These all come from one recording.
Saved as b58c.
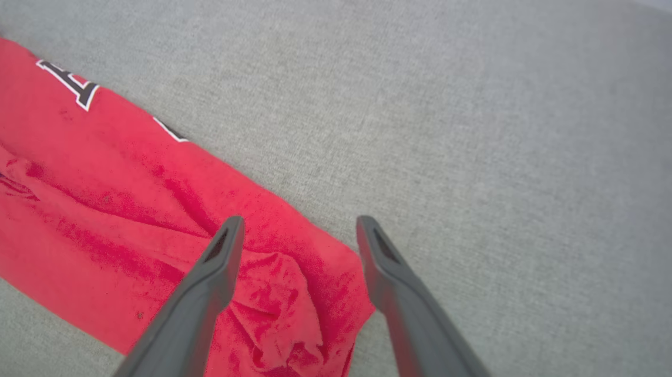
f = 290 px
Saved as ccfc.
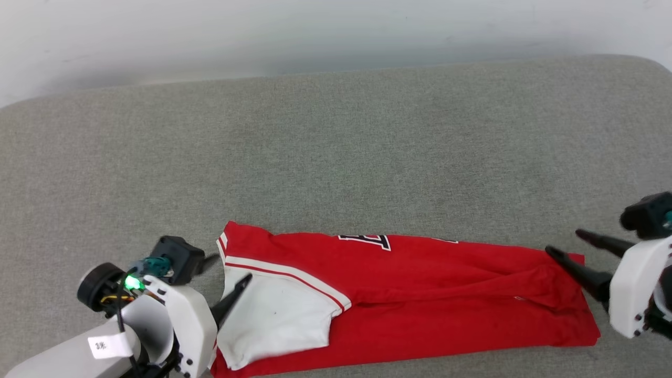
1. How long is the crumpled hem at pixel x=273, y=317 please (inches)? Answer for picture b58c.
approx. 2.5 inches
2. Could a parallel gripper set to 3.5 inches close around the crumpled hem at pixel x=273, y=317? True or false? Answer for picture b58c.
true
